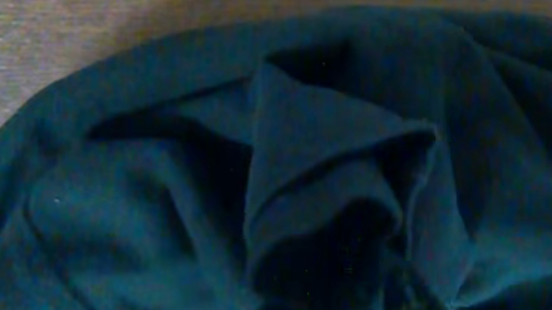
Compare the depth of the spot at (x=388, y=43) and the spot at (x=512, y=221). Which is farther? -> The spot at (x=512, y=221)
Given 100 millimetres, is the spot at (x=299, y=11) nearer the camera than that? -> No
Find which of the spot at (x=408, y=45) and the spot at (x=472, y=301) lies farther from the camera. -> The spot at (x=472, y=301)
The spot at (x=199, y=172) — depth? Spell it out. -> One hundred thirty-two millimetres
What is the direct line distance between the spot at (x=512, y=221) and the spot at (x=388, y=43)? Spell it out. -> Seventy-four millimetres
